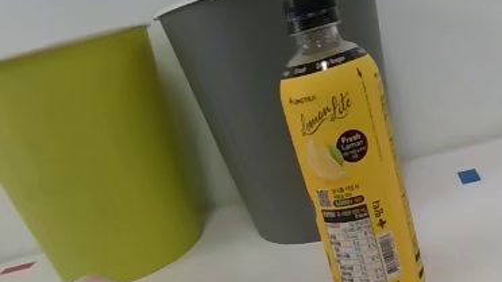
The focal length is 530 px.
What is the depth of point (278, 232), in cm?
51.5
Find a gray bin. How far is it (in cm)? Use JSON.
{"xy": [235, 53], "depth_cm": 42.6}
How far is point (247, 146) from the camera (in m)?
0.473
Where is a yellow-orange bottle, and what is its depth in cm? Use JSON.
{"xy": [333, 104], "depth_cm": 30.6}
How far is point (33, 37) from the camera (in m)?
0.602
